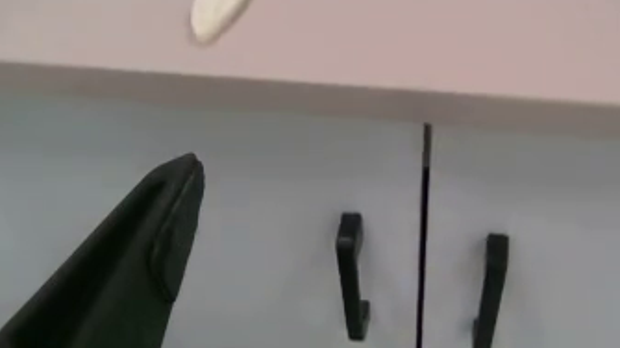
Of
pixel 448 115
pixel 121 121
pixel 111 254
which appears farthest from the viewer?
pixel 121 121

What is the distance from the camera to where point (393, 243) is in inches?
13.94

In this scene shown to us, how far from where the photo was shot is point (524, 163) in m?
0.285

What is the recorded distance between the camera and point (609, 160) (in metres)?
0.269

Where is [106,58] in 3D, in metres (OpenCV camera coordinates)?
(-0.093, -0.053, 0.296)

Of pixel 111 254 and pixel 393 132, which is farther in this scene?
pixel 393 132

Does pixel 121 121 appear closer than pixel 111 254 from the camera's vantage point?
No

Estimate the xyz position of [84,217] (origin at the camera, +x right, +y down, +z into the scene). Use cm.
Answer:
(-14.0, 2.8, 39.9)

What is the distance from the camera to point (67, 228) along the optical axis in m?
0.416

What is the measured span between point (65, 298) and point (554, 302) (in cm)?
33.3

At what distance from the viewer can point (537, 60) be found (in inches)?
10.37

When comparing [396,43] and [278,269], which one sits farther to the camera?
[278,269]

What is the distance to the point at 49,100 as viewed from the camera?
0.321 meters

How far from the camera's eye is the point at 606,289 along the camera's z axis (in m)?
0.337

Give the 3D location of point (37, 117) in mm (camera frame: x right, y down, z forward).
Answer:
(-139, -29, 334)

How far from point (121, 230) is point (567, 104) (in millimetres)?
202

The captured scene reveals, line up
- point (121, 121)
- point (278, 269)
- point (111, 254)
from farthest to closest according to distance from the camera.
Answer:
point (278, 269) > point (121, 121) > point (111, 254)

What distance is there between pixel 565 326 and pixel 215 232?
23.3 cm

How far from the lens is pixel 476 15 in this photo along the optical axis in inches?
11.55

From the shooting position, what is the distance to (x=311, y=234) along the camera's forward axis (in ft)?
1.188

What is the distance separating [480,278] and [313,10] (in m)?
0.187

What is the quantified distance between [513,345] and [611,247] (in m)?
0.125

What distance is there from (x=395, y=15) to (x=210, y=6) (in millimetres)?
92
